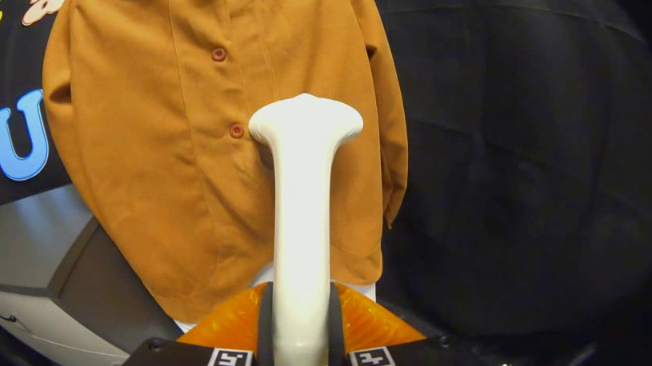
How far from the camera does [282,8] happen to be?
8.93 inches

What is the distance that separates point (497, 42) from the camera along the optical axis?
0.414 metres

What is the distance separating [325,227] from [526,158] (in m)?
0.551

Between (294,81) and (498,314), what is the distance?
2.778 feet

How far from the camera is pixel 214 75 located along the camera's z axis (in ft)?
0.744

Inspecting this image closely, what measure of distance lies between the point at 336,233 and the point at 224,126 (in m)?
0.198

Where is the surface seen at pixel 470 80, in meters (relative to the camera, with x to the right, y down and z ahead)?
(0.356, -0.278, 0.519)

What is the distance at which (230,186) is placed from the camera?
10.26 inches

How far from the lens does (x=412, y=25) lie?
599 millimetres

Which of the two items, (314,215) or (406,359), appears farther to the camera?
(314,215)

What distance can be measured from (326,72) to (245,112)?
0.348 feet

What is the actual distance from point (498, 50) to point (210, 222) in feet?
2.207

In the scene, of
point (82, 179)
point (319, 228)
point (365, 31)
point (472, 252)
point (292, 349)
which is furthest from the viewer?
point (472, 252)

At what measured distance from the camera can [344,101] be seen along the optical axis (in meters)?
0.289

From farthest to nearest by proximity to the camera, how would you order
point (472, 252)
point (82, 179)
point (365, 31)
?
point (472, 252)
point (365, 31)
point (82, 179)

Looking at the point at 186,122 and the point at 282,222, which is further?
the point at 186,122

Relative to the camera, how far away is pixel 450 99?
23.06 inches

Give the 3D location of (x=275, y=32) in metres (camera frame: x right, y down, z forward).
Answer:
(-0.051, -0.187, 0.235)

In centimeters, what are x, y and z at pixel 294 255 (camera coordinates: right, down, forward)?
(-1.5, 4.1, 12.5)

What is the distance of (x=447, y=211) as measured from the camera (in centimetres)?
67.5

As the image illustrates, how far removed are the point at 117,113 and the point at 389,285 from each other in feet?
3.418

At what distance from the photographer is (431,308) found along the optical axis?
0.770m
